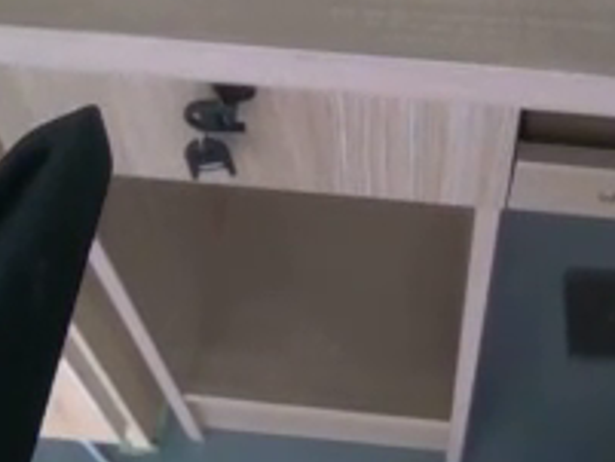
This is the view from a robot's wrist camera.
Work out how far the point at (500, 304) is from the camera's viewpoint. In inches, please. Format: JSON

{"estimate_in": 47.3}

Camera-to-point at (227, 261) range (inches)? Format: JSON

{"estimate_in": 42.9}

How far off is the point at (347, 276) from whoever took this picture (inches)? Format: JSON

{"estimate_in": 42.4}

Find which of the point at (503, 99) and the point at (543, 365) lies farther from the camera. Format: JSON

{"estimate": "point at (543, 365)"}

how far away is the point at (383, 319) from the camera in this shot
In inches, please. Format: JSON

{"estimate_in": 41.5}

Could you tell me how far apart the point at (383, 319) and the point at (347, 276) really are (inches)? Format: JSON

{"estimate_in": 2.5}

